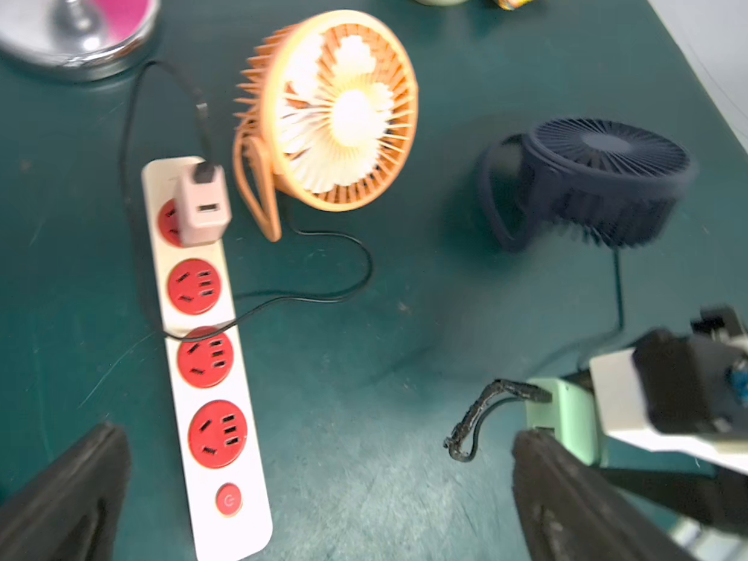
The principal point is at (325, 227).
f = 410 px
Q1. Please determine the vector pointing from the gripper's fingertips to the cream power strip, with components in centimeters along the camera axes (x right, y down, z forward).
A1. (-5.5, 10.6, 14.4)

